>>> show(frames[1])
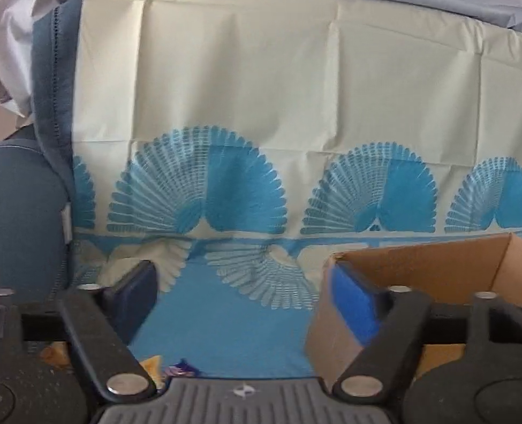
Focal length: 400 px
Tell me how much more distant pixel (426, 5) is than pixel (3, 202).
Approximately 26 cm.
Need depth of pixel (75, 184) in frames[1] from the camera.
It's roughly 54 cm from the lens.
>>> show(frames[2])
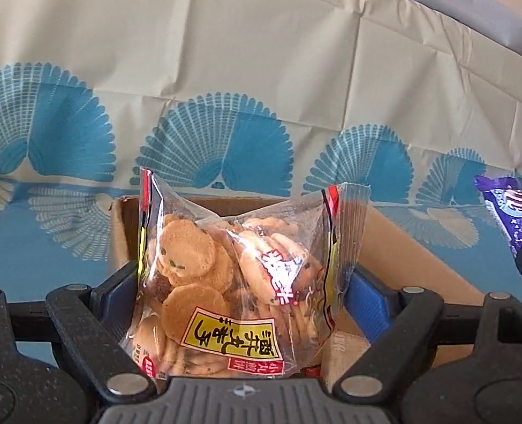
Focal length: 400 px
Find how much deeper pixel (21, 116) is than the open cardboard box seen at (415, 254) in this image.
Pixel (21, 116) is 7 cm farther back.
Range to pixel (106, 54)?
The camera is 50 cm from pixel (106, 54).
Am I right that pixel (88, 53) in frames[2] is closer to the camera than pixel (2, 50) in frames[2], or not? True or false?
false
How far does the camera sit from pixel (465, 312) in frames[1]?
It's 9 cm away.
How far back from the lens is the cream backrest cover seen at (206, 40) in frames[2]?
Its depth is about 56 cm.
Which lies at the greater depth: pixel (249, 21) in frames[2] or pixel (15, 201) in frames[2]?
Pixel (249, 21) in frames[2].
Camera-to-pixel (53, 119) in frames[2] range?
48 cm, roughly.
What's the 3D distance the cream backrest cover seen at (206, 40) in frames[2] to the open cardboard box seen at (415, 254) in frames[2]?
Roughly 42 cm in a straight line.
